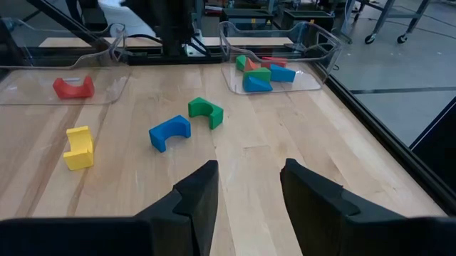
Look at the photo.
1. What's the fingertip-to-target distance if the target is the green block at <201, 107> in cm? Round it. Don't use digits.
Thirty-three centimetres.
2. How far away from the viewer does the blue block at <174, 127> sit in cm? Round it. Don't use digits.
Thirty-eight centimetres.
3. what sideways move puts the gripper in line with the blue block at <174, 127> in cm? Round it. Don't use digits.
Ten centimetres to the left.
